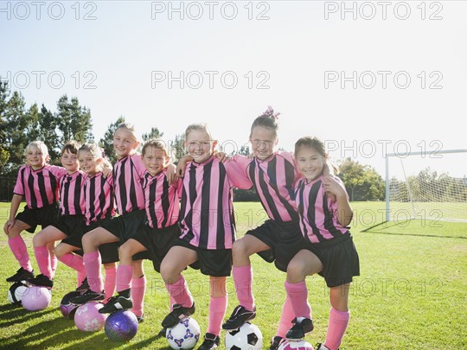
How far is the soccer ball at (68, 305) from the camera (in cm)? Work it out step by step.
Opposite edges: (72, 291), (66, 317)
Actual size ≈ 31.6 cm
Apparent size = √((72 − 66)² + (317 − 291)²) = 27 px
Focal length ≈ 370 px
Distance from the camera = focal length × actual size / apparent size = 370 × 31.6 / 27 = 433.0 cm
